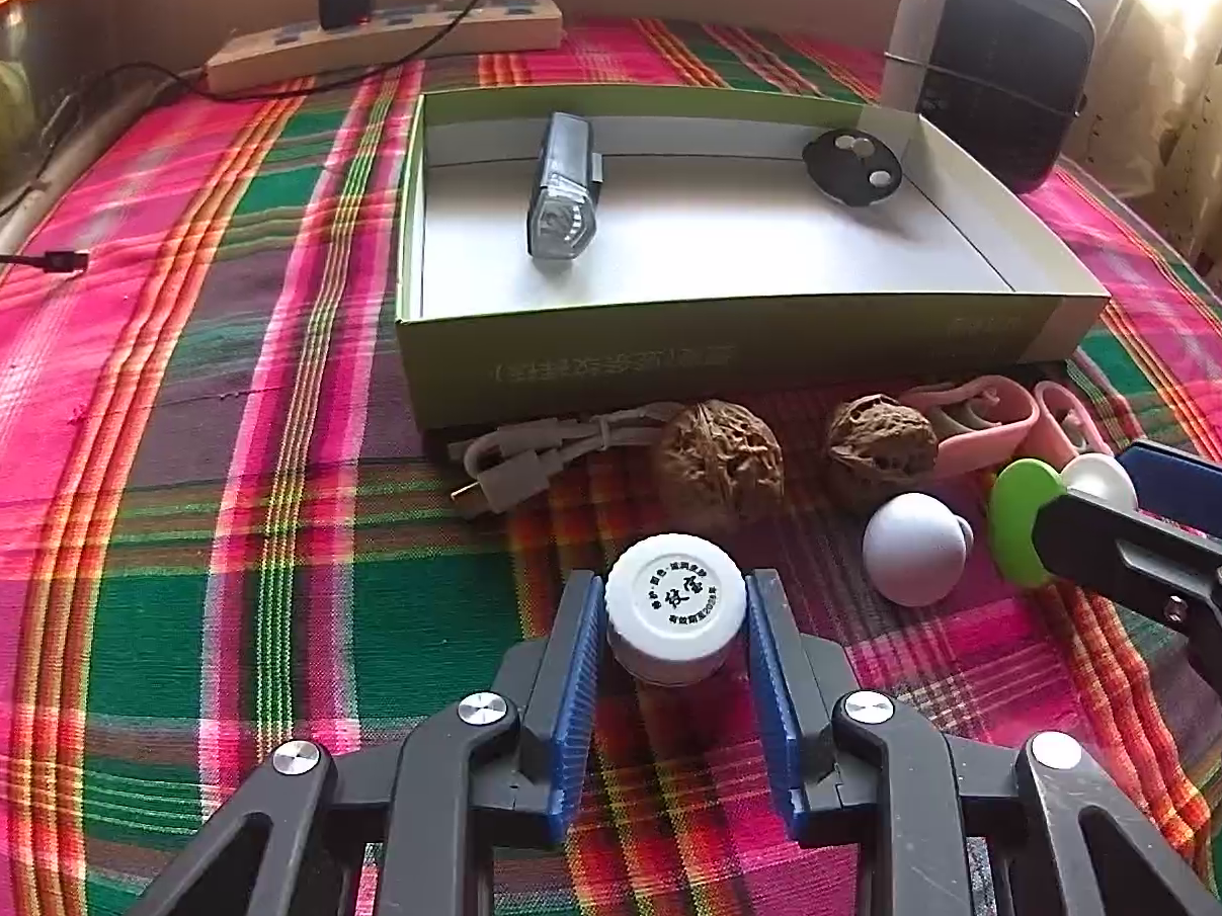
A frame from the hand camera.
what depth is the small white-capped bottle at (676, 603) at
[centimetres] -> 11.1 cm
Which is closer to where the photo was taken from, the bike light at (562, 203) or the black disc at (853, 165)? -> the bike light
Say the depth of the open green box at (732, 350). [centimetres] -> 15.7 cm
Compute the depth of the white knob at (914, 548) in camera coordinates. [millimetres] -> 125 mm
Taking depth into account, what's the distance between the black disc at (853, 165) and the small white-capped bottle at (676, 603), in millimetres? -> 217 mm
